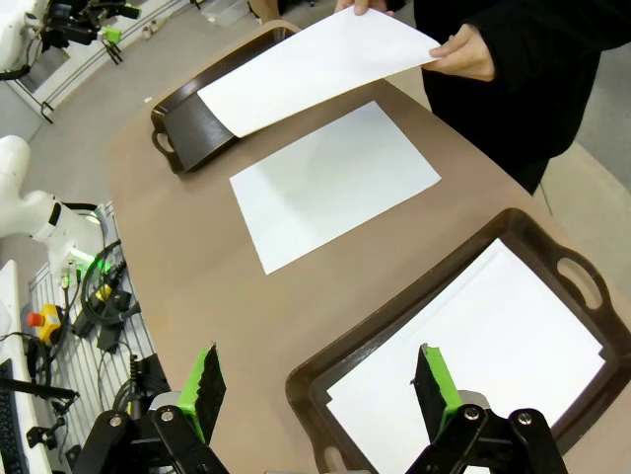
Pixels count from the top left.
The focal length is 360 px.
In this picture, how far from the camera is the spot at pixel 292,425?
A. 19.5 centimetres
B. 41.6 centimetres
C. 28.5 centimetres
B. 41.6 centimetres
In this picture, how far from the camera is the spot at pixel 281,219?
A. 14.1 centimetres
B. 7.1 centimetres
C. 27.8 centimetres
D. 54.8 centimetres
D. 54.8 centimetres
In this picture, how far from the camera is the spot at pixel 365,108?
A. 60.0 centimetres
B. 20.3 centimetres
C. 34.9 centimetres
A. 60.0 centimetres
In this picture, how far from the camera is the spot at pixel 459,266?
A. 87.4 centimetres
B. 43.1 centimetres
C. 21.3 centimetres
B. 43.1 centimetres
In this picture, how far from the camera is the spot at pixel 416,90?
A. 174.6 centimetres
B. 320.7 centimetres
A. 174.6 centimetres
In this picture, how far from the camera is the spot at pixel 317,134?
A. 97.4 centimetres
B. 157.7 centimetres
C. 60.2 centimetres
C. 60.2 centimetres
